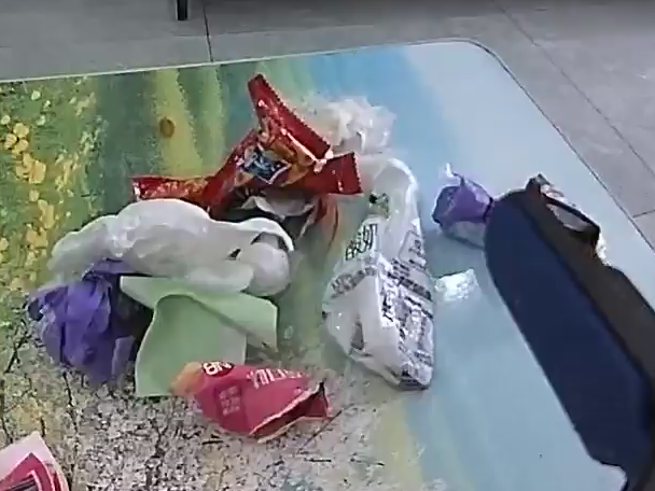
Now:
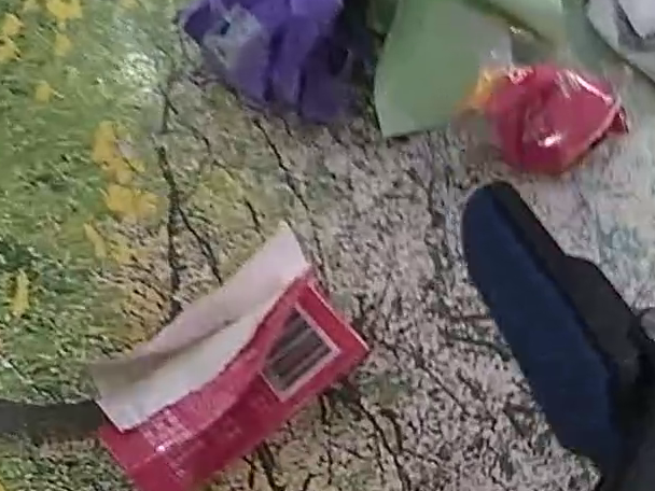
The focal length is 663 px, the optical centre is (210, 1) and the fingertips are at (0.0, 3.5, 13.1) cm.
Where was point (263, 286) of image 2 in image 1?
[16, 458]
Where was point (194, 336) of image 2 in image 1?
out of view
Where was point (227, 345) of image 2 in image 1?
out of view
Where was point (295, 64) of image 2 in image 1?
[77, 344]
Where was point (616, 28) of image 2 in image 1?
[351, 337]
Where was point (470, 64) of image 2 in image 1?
[187, 358]
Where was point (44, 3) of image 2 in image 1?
out of view
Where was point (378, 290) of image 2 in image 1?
[103, 486]
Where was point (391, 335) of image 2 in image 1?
out of view
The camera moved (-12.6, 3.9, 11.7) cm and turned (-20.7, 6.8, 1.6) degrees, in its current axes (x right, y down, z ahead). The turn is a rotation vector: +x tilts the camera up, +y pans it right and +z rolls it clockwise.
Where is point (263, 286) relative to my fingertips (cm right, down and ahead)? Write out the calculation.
In image 1: (16, 458)
Lens distortion: too large to triangulate
Depth by eye ≈ 15.6 cm
Right of the camera ≈ 1.4 cm
Down from the camera ≈ 7.2 cm
Offset = (right, down, depth) − fingertips = (1.4, 7.2, 15.6) − (0.0, 3.5, 13.1) = (1.4, 3.7, 2.5) cm
Would the fingertips close on that exact spot? no
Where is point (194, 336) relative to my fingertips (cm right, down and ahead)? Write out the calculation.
In image 1: out of view, so can't triangulate
Depth by eye ≈ 14.8 cm
Right of the camera ≈ -0.4 cm
Down from the camera ≈ 8.2 cm
Offset = (right, down, depth) − fingertips = (-0.4, 8.2, 14.8) − (0.0, 3.5, 13.1) = (-0.4, 4.7, 1.7) cm
Would the fingertips close on that exact spot? no
